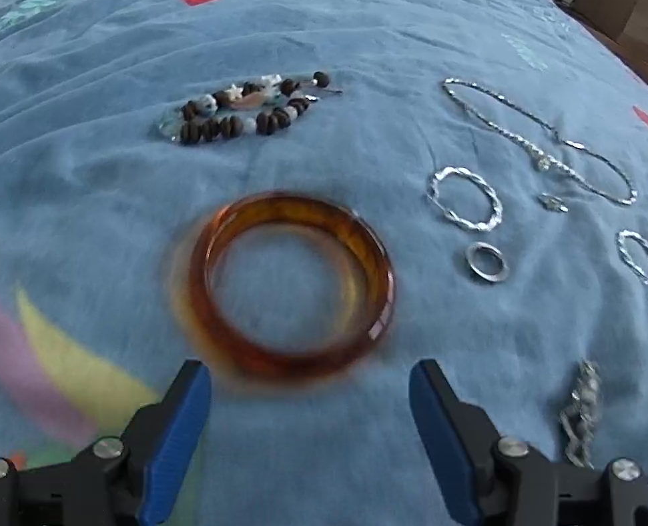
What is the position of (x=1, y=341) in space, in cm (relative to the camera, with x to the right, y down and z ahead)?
(-11.5, 2.9, 11.2)

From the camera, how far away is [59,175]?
0.15m

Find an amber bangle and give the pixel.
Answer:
(292,287)

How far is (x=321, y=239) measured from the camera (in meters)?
0.17

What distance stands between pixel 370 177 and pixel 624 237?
17.3 centimetres

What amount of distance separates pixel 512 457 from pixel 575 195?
0.689 ft

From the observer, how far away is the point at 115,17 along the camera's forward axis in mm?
245

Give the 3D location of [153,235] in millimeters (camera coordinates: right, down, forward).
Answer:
(-66, -11, 149)

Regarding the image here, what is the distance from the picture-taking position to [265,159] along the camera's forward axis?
0.600 feet

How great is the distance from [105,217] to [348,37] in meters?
0.22

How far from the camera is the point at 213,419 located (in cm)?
11.8

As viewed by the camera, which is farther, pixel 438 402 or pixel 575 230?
pixel 575 230

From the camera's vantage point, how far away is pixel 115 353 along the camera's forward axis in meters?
0.12

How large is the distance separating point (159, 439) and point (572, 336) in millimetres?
172

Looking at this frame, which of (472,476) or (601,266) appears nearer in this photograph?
(472,476)

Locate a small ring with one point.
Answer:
(488, 263)

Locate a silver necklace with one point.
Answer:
[540,139]

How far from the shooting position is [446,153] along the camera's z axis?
8.40 inches

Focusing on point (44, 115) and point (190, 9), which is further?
point (190, 9)

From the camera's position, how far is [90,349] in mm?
120

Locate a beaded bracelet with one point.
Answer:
(245,115)
